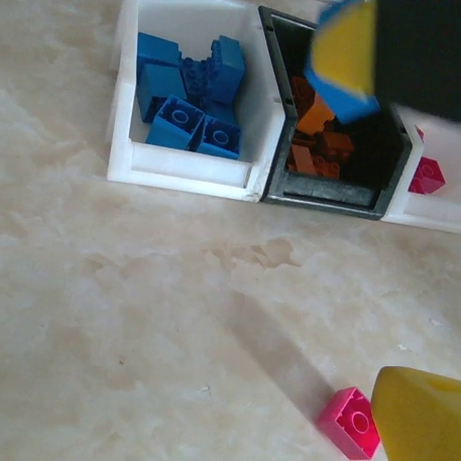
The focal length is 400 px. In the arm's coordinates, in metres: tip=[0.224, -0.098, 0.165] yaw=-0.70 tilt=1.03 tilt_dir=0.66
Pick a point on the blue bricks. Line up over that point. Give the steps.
Blue bricks: pixel (189, 106)
Where the gripper would land: (82, 436)
Error right in the picture ~ 0.048 m
Error up in the picture ~ 0.233 m
Picture right, in the arm's axes = (cos(yaw), sin(yaw)) = (cos(-0.70), sin(-0.70)) = (0.765, -0.644)
Picture up, in the arm's axes = (-sin(yaw), cos(yaw)) = (0.644, 0.765)
Move = error right * picture right + error up * picture up = 0.048 * (0.765, -0.644) + 0.233 * (0.644, 0.765) = (0.187, 0.147) m
Target = tip + move = (0.224, -0.098) + (0.187, 0.147) = (0.411, 0.049) m
Length of the move = sqrt(0.187**2 + 0.147**2) = 0.238 m
Lined up to begin with (within 0.02 m)? 0.238 >= 0.02, so no
